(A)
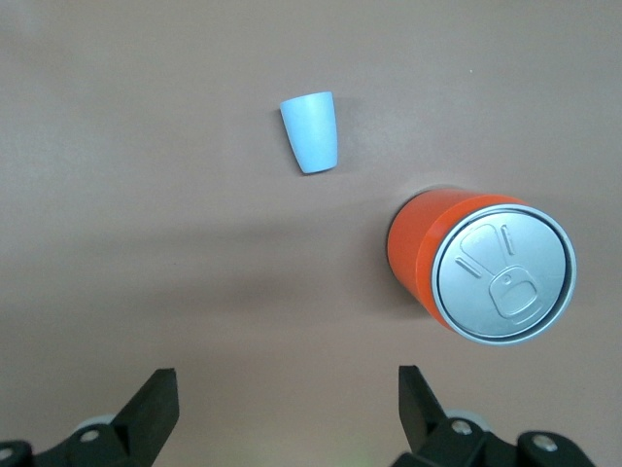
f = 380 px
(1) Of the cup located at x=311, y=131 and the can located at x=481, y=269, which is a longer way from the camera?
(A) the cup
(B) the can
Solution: A
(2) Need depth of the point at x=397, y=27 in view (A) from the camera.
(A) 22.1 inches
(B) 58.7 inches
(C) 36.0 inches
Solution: A
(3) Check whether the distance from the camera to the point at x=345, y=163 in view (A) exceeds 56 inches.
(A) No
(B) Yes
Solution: A
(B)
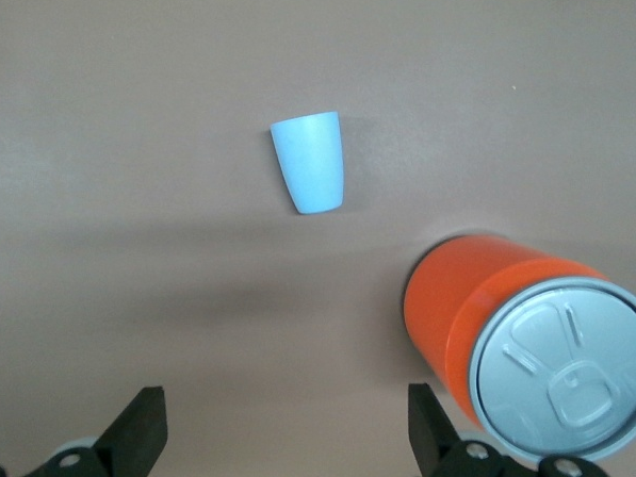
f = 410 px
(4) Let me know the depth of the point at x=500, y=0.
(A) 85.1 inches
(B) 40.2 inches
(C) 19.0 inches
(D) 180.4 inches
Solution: C
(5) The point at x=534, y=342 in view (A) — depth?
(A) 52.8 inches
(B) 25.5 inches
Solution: B
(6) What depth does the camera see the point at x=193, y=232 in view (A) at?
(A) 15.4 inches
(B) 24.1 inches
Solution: B
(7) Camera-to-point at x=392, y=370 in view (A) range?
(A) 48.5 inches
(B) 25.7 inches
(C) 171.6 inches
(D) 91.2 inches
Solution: B
